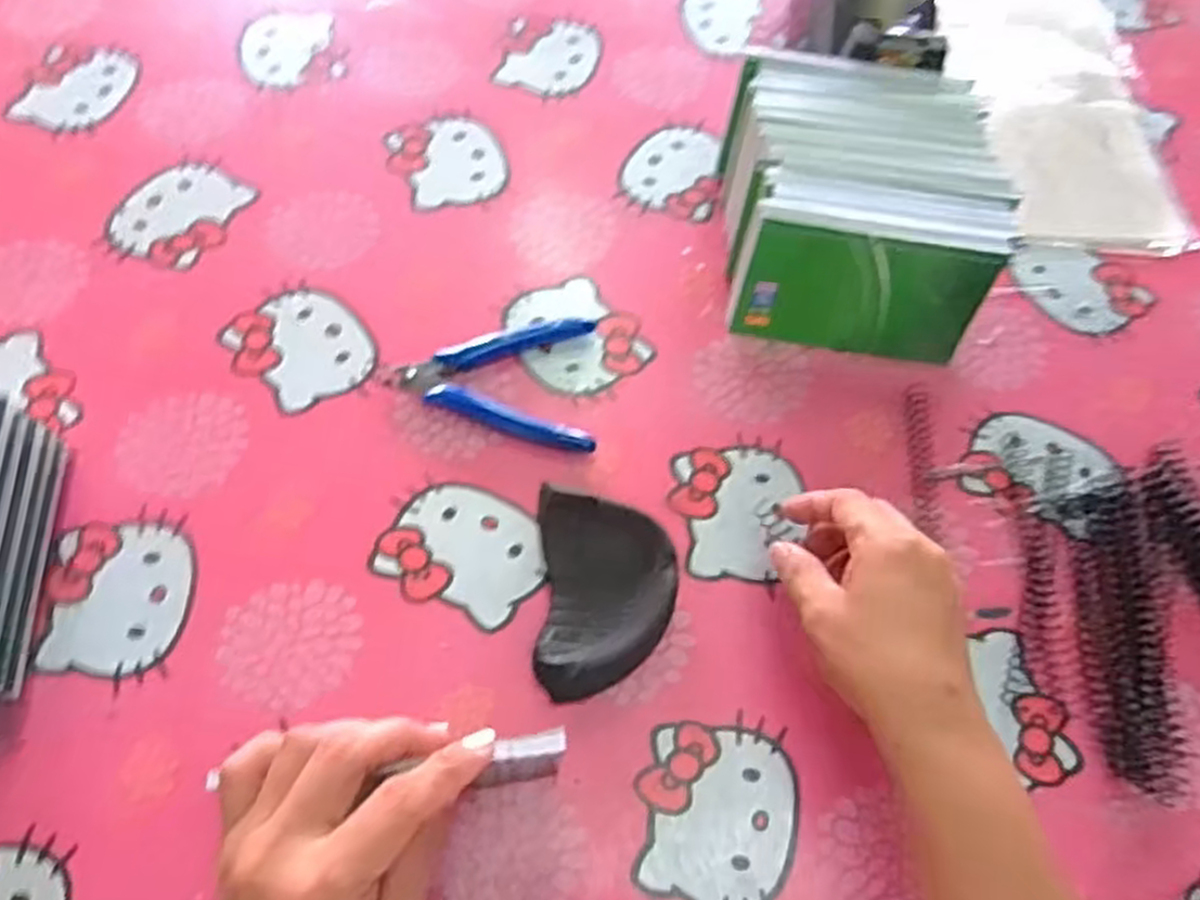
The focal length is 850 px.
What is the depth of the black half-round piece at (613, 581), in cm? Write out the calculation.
Edge pixels: (574, 491), (566, 705)
True size parallel to the image plane ≈ 10.5 cm
Size in the image = √((574 - 566)² + (705 - 491)²) = 214 px
Depth = focal length × true size / size in the image = 850 × 10.5 / 214 = 41.7 cm
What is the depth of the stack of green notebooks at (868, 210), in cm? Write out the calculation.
Edge pixels: (866, 63), (866, 356)
True size parallel to the image plane ≈ 17.2 cm
Size in the image = 356 - 63 = 293 px
Depth = focal length × true size / size in the image = 850 × 17.2 / 293 = 49.9 cm
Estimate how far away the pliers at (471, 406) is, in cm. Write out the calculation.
Edge pixels: (391, 376), (595, 449)
True size parallel to the image plane ≈ 12.4 cm
Size in the image = √((595 - 391)² + (449 - 376)²) = 217 px
Depth = focal length × true size / size in the image = 850 × 12.4 / 217 = 48.6 cm
